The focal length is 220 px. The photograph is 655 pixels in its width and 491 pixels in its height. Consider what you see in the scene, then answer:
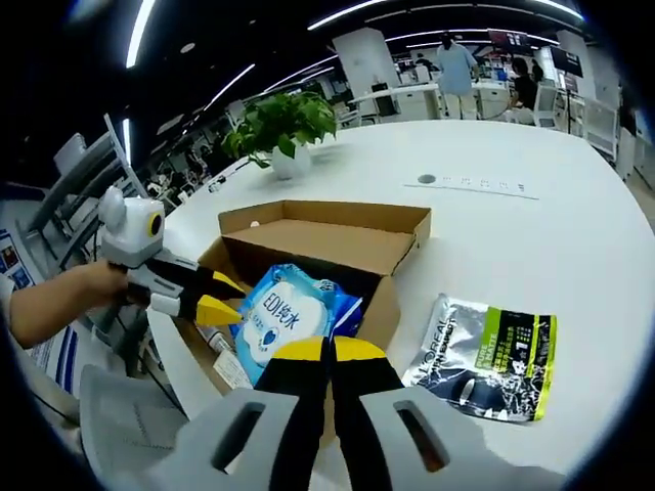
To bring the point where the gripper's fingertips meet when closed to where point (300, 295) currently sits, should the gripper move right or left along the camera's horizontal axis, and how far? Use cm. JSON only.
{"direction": "left", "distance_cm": 3.4}

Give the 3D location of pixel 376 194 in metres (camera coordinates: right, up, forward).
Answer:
(0.098, 0.097, 0.433)

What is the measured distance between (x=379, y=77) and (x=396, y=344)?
573.0 cm

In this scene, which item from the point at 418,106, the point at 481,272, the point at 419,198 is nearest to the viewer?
the point at 481,272

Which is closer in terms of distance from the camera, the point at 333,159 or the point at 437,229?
the point at 437,229

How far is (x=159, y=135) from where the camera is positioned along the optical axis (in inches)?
167.77

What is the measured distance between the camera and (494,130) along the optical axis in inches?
20.15

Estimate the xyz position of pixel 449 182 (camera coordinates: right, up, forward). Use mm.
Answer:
(245, 120, 377)

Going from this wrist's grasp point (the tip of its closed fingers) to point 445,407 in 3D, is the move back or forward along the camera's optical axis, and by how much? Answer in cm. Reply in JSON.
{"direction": "back", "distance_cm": 8.4}

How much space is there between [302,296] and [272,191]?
564 mm

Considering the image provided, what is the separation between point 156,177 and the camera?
4.44 metres

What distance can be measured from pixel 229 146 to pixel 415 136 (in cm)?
61.6

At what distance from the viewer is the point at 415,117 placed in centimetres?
248.1

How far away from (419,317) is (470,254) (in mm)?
116

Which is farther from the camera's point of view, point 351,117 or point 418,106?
point 351,117

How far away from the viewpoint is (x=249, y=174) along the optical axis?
1.01 m

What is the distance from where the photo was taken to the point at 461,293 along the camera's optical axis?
0.21 meters

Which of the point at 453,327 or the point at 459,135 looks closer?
the point at 453,327

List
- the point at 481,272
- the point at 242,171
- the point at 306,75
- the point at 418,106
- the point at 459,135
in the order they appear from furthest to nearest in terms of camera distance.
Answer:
the point at 306,75 > the point at 418,106 > the point at 242,171 > the point at 459,135 > the point at 481,272

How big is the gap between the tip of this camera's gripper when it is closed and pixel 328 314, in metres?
0.02

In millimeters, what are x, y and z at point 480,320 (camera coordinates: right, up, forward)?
(161, -84, 176)

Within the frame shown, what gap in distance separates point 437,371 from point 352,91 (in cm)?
600.6

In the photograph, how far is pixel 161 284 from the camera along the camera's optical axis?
165 mm

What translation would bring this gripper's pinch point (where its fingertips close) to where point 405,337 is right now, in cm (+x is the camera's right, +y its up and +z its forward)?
(7.1, -4.6, 7.6)

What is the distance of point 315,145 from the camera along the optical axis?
95.8 centimetres

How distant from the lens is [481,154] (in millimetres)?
420

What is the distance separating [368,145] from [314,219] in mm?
454
